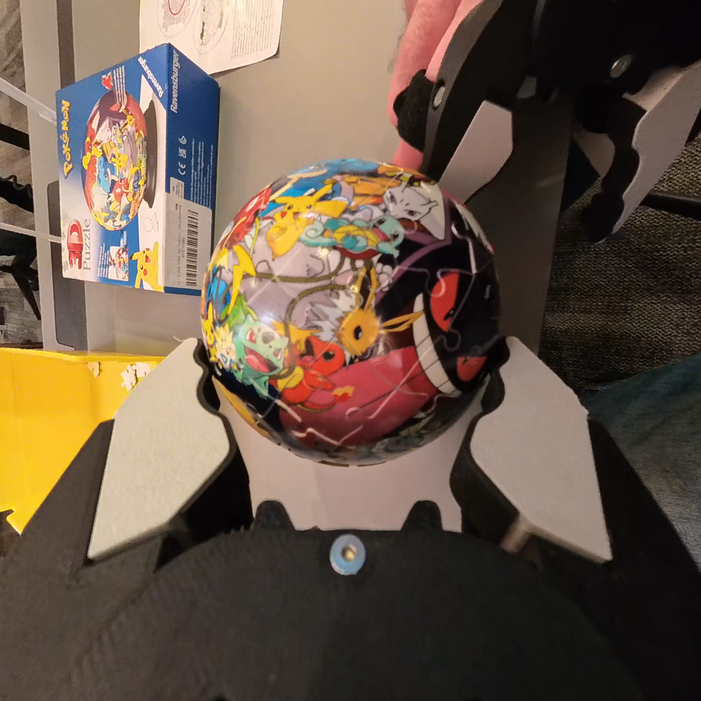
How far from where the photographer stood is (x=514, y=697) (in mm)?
36

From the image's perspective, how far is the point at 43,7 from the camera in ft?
1.386

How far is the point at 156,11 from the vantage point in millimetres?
299

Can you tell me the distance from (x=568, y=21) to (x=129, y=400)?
171 mm

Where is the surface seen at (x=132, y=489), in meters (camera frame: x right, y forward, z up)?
(-0.046, 0.063, -0.030)

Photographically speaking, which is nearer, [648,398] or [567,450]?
[567,450]

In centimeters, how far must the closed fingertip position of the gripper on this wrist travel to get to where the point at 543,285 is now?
11.0

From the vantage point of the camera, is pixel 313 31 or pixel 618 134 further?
pixel 313 31

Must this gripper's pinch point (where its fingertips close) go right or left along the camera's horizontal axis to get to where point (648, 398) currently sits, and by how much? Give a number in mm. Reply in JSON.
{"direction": "right", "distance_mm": 241}

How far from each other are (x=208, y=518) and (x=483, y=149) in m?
0.152

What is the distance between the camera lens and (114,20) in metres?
0.338

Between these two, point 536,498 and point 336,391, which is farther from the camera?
point 336,391

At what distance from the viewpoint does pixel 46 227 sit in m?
0.484

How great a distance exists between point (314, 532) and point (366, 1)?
0.990 feet

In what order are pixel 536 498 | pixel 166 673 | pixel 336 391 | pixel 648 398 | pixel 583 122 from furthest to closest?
1. pixel 648 398
2. pixel 583 122
3. pixel 336 391
4. pixel 536 498
5. pixel 166 673

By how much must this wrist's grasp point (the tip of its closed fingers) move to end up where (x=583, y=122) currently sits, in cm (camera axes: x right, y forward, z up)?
(12.1, 1.0, 10.8)

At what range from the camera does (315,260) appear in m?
0.078

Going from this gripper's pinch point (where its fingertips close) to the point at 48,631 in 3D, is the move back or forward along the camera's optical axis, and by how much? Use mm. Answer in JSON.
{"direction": "back", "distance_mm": 99}

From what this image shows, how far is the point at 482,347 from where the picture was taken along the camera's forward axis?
0.302 ft

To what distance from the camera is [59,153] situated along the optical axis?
314mm

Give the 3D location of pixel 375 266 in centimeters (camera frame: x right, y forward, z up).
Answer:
(0.7, 7.7, 2.2)

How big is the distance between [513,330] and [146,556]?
182 millimetres

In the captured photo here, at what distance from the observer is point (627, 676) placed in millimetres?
39

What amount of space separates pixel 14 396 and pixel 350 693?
0.551 metres

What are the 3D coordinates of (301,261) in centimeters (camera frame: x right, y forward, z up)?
(-1.3, 7.8, 2.4)

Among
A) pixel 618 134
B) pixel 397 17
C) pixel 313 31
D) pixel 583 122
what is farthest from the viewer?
pixel 313 31

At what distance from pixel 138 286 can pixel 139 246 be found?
0.035 metres
